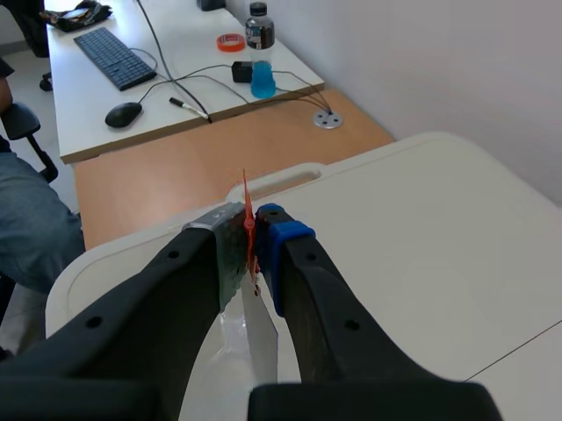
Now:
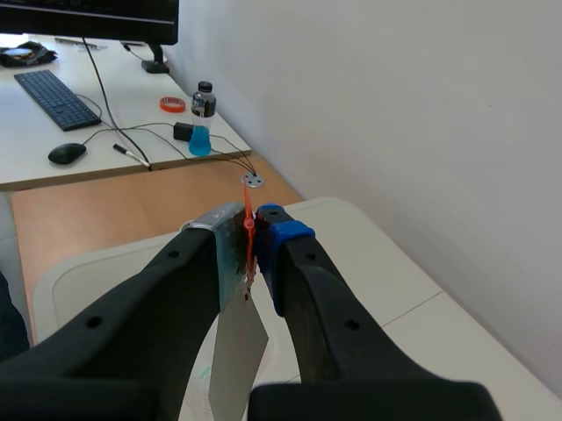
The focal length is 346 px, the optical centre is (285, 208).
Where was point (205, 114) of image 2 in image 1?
[263, 45]
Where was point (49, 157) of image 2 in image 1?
[106, 121]
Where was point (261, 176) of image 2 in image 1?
[338, 114]
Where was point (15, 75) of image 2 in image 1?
[74, 39]
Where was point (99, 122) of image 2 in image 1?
[154, 75]
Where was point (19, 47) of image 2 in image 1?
[76, 9]
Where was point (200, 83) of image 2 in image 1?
[252, 6]
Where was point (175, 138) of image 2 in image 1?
[234, 80]
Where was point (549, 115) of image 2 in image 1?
out of view
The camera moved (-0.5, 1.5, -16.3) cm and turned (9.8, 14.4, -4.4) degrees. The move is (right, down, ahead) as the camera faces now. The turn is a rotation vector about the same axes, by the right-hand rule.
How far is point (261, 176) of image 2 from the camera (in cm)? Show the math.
Match in image 1: (338, 114)
Lens distortion: small
Corrected for the turn = (338, 114) rotated by (-9.8, -14.4, 4.4) degrees = (255, 177)
Parallax in x = 255 - 261 = -6 px, too small to triangulate
Depth by eye ~ 109.6 cm
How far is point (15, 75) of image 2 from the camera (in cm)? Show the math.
Match in image 1: (74, 39)
Lens distortion: too large to triangulate
Depth by eye ~ 119.6 cm
